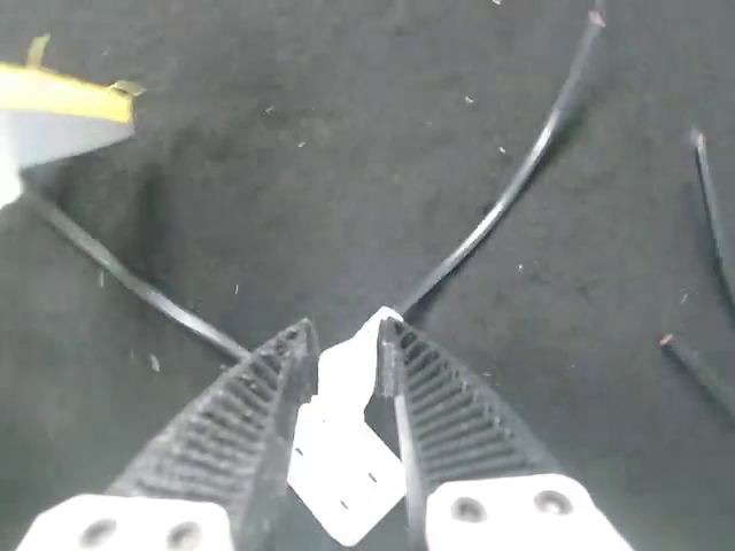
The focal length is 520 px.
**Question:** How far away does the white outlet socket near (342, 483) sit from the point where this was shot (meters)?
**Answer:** 0.179 m.

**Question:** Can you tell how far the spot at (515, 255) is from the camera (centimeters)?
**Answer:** 19.0 cm.

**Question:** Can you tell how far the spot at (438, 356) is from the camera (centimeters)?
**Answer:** 11.6 cm.

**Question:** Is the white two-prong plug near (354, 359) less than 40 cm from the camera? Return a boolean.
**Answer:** True

